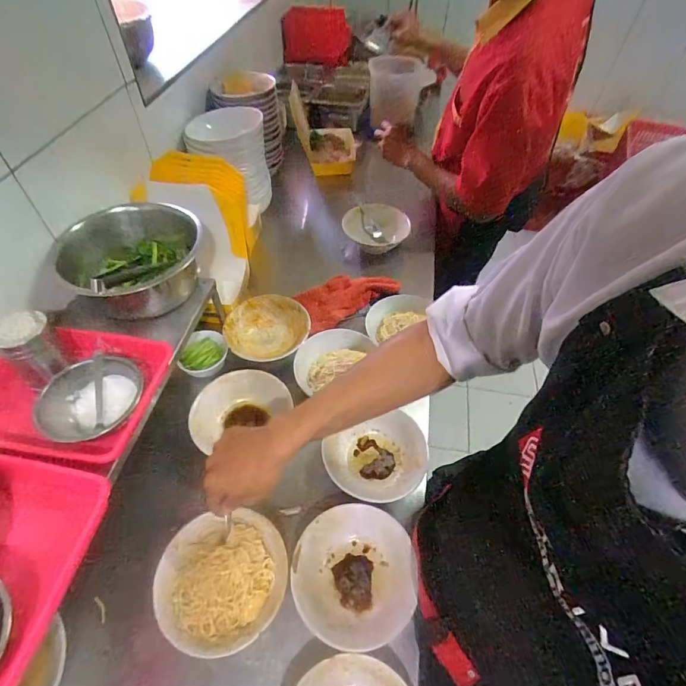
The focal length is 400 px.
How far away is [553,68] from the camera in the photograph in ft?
2.670

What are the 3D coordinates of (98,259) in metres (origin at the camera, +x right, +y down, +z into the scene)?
(-0.395, -0.135, 0.654)

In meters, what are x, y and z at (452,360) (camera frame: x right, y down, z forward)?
(0.120, 0.019, 0.441)

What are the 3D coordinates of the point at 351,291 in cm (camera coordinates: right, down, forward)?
(1.7, -10.7, 84.2)

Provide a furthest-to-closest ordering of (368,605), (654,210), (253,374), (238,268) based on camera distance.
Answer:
(238,268), (253,374), (368,605), (654,210)

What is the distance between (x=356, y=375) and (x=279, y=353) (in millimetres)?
311

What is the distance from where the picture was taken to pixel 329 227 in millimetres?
1310

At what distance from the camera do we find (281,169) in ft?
3.742

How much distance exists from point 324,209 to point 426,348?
919mm

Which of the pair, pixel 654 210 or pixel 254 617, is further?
pixel 254 617

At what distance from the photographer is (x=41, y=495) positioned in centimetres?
43.9

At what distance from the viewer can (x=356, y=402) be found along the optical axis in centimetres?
47.8

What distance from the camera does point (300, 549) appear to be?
51.2 cm

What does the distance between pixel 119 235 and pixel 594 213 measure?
0.659 meters

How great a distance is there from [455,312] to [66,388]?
0.477 meters

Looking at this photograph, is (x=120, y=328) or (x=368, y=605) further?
(x=120, y=328)

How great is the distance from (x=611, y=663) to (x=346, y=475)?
41.6 centimetres

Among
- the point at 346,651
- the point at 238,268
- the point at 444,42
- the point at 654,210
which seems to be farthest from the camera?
the point at 444,42

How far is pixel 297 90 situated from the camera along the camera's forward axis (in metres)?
1.327

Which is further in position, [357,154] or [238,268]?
[357,154]

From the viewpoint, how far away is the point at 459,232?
40.06 inches

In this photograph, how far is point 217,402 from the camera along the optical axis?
2.170 ft

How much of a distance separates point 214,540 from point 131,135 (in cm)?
70.0
